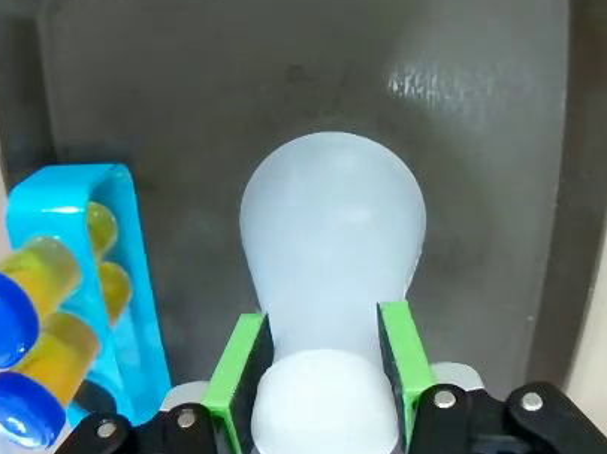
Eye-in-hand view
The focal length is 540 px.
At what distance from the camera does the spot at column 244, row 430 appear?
12.3 cm
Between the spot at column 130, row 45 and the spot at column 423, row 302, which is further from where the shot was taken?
the spot at column 423, row 302
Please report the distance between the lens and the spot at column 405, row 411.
11.4 cm
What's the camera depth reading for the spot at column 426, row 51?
22.8 cm
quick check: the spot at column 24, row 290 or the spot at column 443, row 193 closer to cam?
the spot at column 24, row 290
